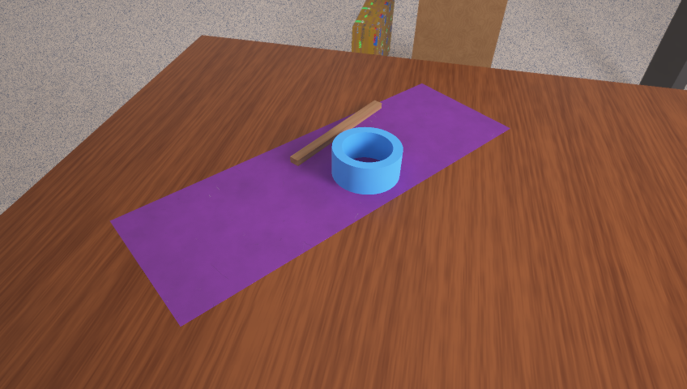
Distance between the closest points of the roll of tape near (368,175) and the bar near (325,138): 37 millimetres
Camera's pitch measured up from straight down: 48°
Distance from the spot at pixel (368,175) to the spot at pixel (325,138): 142 millimetres
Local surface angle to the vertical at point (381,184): 0°
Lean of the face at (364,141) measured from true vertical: 0°
